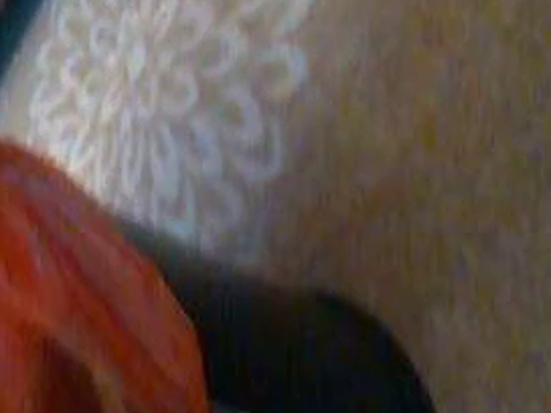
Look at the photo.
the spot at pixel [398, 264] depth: 43.4 cm
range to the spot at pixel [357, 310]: 44.5 cm
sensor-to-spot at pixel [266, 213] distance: 51.2 cm
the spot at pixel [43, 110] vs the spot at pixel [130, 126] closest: the spot at pixel [130, 126]
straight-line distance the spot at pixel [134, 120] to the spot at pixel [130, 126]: 0.7 cm
